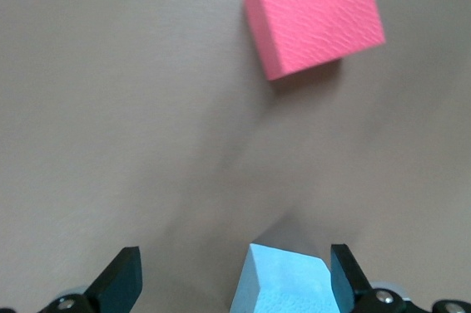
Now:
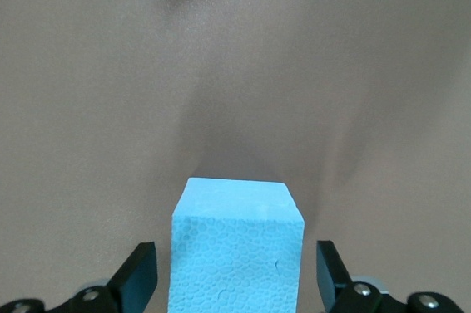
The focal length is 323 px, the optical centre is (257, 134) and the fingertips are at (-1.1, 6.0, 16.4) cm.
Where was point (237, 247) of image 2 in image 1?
out of view
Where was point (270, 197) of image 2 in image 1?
[318, 275]
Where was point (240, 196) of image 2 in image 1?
[296, 272]
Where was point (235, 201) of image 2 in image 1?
[295, 277]
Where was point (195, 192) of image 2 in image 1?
[263, 262]
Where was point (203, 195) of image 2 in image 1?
[270, 267]
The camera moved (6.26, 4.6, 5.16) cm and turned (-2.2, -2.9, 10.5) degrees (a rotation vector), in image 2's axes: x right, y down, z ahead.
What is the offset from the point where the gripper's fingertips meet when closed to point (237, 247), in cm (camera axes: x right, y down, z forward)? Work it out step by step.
In image 1: out of view, so can't triangulate
Depth by eye ≈ 14.0 cm
Right of the camera = (x − centre x) × depth ÷ focal length = (237 − 257) × 14.0 ÷ 323 = -0.9 cm
Down from the camera = (y − centre y) × depth ÷ focal length = (247 − 134) × 14.0 ÷ 323 = 4.9 cm
Offset = (right, down, depth) − fingertips = (-0.9, 4.9, 14.0) − (-1.1, 6.0, 16.4) = (0.2, -1.1, -2.4) cm
Is that point where the fingertips would close? maybe
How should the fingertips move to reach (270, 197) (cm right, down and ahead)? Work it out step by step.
In image 1: (318, 275)
Lens distortion: small
Corrected for the turn = (318, 275) rotated by (2.2, 2.9, -10.5) degrees = (358, 247)
Disparity in x = 358 − 270 = 88 px
Pixels from centre = 358 − 257 = 101 px
Depth = (focal length × move right − pixels from centre × move ahead) ÷ disparity = (323 × 6.26 − 101 × 5.16) ÷ 88 = (2021.98 − 521.16) ÷ 88 = 1500.82 ÷ 88 = 17.1 cm
Right of the camera = (x − centre x) × depth ÷ focal length = (270 − 257) × 17.1 ÷ 323 = 0.7 cm
Down from the camera = (y − centre y) × depth ÷ focal length = (197 − 134) × 17.1 ÷ 323 = 3.3 cm
Offset = (right, down, depth) − fingertips = (0.7, 3.3, 17.1) − (-1.1, 6.0, 16.4) = (1.8, -2.7, 0.7) cm
Is that point where the fingertips would close? no
